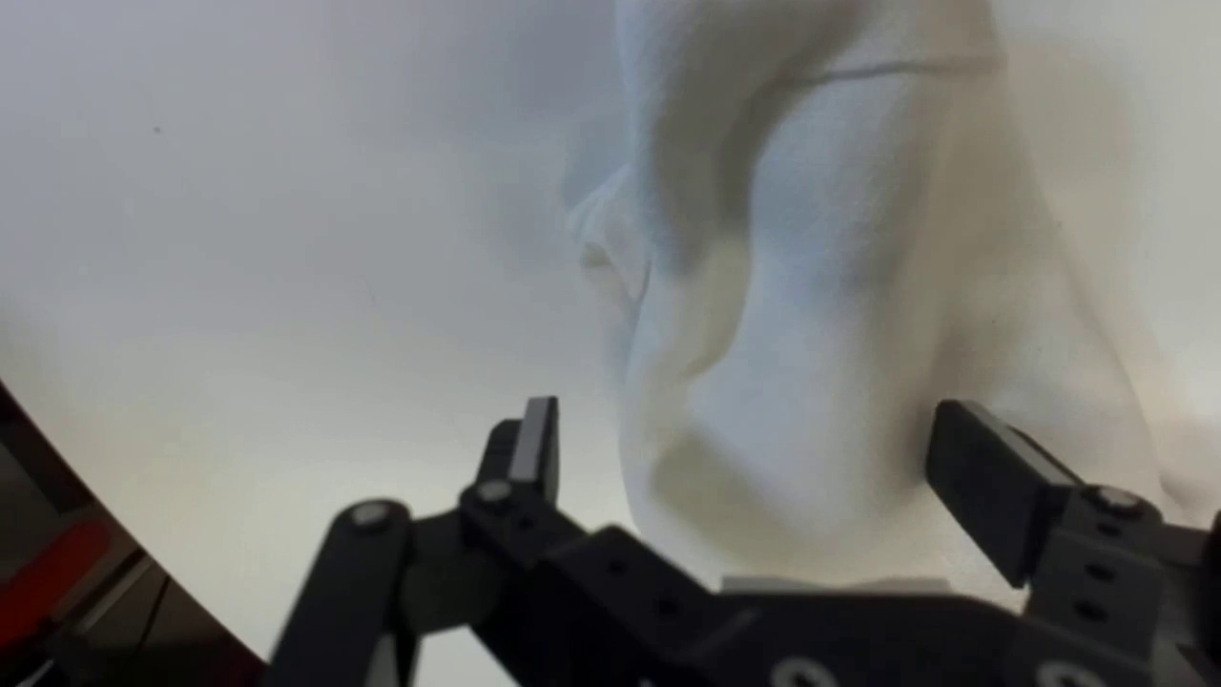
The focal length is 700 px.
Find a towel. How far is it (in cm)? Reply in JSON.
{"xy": [824, 263], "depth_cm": 15.9}
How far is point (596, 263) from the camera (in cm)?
19.5
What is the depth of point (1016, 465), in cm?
13.2
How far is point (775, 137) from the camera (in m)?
0.157
